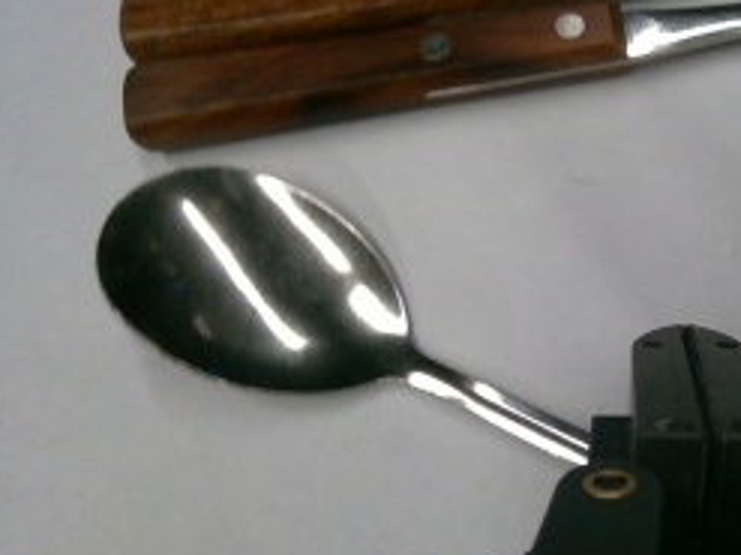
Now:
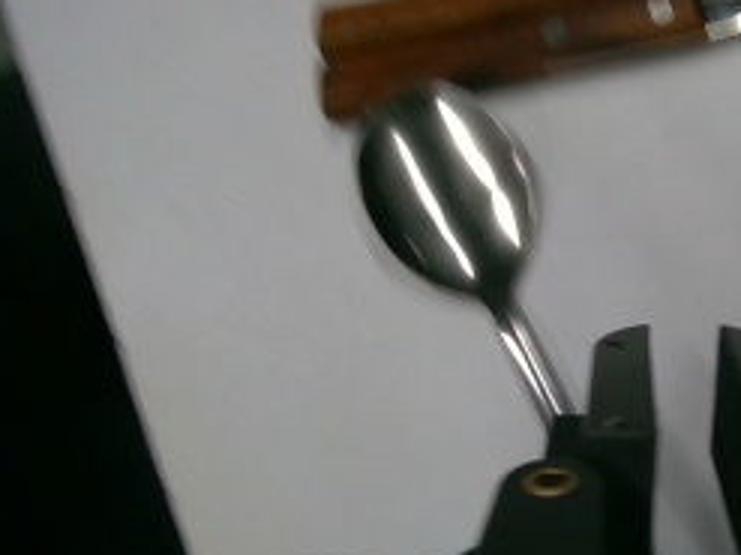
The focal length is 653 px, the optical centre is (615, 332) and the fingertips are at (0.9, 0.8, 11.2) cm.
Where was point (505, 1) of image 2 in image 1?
out of view
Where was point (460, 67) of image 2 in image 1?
[313, 88]
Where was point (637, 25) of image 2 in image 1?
[541, 42]
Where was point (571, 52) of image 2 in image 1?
[456, 77]
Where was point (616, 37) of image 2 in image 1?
[514, 56]
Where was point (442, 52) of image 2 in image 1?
[288, 64]
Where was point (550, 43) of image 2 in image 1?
[429, 57]
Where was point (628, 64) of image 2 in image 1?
[529, 92]
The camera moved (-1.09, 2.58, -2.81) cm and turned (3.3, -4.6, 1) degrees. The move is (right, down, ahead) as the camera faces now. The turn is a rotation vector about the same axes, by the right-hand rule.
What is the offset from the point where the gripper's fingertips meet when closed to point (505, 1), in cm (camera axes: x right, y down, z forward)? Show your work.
Same point in image 1: out of view, so can't triangulate
Depth by eye ~ 16.2 cm
Right of the camera = (x - centre x) * depth / focal length = (505 - 615) * 16.2 / 653 = -2.7 cm
Down from the camera = (y - centre y) * depth / focal length = (1 - 332) * 16.2 / 653 = -8.2 cm
Offset = (right, down, depth) - fingertips = (-2.7, -8.2, 16.2) - (0.9, 0.8, 11.2) = (-3.6, -9.0, 5.0) cm
Between the fingers? no
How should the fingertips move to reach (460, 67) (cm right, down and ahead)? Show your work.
Same point in image 1: (313, 88)
Lens distortion: small
With the camera's turn undone = (313, 88) rotated by (-3.3, 4.6, -1) degrees = (376, 142)
Parallax in x = 376 - 460 = -84 px
Pixels from centre = 376 - 615 = -239 px
Depth = (focal length * move right - pixels from centre * move ahead) / parallax = (653 * (-1.09) - (-239) * (-2.81)) / (-84) = (-711.77 - 671.59) / (-84) = -1383.36 / (-84) = 16.5 cm
Right of the camera = (x - centre x) * depth / focal length = (460 - 615) * 16.5 / 653 = -3.9 cm
Down from the camera = (y - centre y) * depth / focal length = (67 - 332) * 16.5 / 653 = -6.7 cm
Offset = (right, down, depth) - fingertips = (-3.9, -6.7, 16.5) - (0.9, 0.8, 11.2) = (-4.8, -7.5, 5.3) cm
Between the fingers? no
